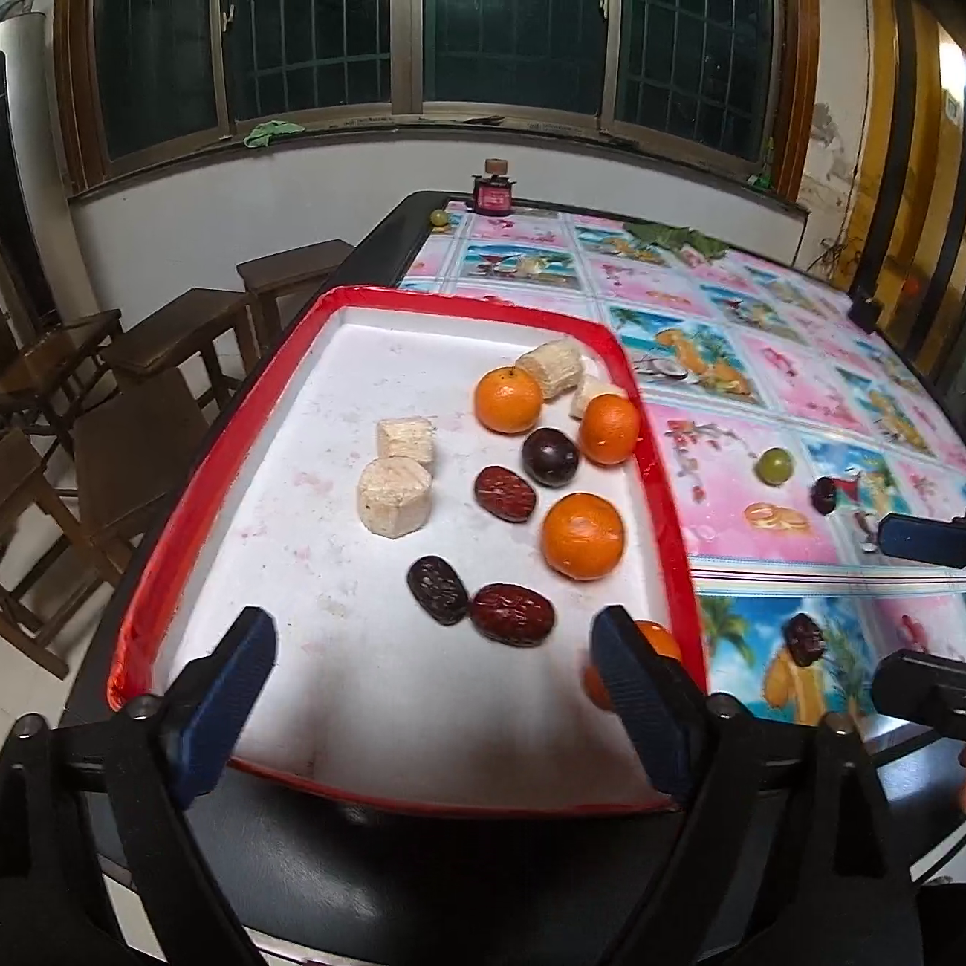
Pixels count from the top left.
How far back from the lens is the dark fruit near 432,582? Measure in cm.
16.8 cm
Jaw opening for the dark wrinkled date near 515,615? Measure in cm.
2.2 cm
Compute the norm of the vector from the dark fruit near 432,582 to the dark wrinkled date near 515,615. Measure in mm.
33 mm
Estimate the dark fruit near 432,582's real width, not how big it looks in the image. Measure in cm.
1.8 cm
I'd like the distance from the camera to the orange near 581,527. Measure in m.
0.171 m
